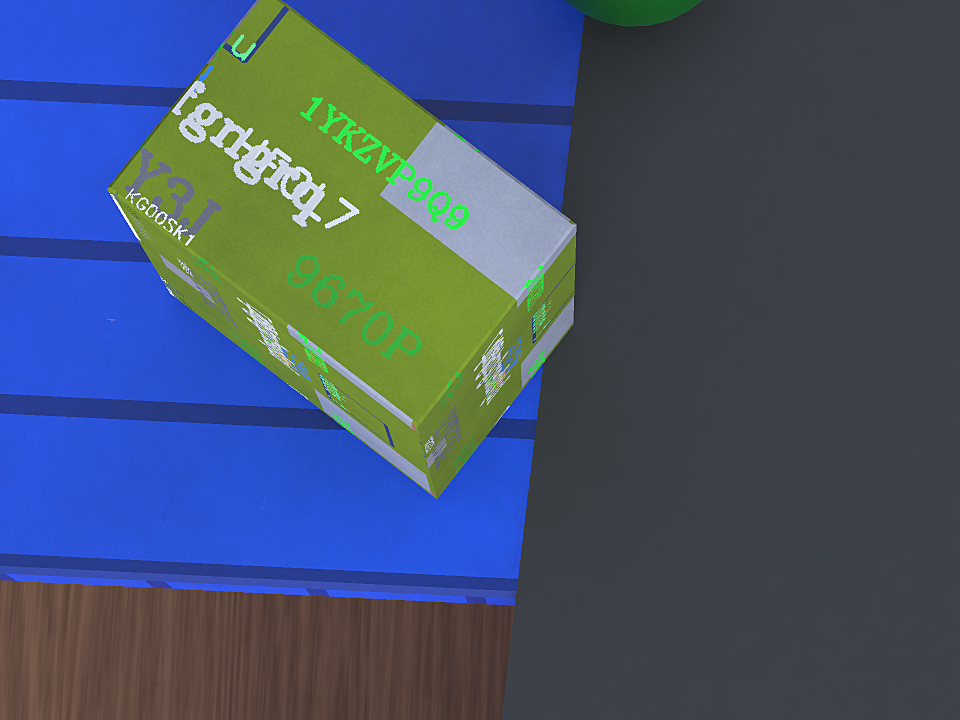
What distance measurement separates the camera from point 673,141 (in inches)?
46.48

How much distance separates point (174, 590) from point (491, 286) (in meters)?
1.04

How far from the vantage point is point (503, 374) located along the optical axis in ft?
3.59

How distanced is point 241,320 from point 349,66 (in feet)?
0.33

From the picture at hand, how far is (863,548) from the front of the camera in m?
1.16

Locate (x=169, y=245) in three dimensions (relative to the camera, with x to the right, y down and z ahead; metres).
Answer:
(-0.076, -0.028, 1.030)

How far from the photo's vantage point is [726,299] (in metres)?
1.17

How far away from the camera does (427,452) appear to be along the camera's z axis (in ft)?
3.47

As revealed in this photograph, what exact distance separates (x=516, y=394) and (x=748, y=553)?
7.8 centimetres

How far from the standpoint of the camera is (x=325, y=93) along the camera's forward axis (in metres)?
1.01

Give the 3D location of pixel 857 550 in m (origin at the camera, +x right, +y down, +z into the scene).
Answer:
(0.105, 0.053, 1.164)

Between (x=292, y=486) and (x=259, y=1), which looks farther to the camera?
(x=292, y=486)

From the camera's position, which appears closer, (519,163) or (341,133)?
(341,133)

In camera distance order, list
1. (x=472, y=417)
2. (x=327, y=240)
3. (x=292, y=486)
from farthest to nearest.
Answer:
1. (x=292, y=486)
2. (x=472, y=417)
3. (x=327, y=240)

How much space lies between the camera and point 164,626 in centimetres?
202.3

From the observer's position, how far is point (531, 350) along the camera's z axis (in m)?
1.12

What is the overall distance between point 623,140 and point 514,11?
4.9 cm

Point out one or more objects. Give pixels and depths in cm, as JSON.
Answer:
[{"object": "box", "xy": [351, 243], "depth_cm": 100.5}]
